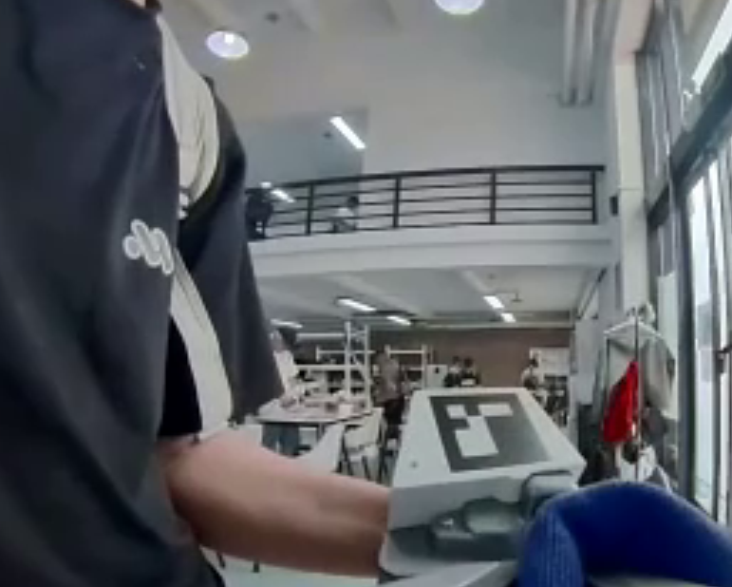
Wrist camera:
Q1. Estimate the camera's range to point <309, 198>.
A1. 241.9 inches, roughly.

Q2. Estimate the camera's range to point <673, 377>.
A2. 96.7 inches, roughly.

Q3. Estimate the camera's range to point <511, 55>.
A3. 200.2 inches, roughly.

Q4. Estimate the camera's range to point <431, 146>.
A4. 212.9 inches, roughly.

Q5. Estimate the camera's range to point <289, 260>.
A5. 245.6 inches, roughly.

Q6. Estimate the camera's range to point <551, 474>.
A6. 6.7 inches, roughly.

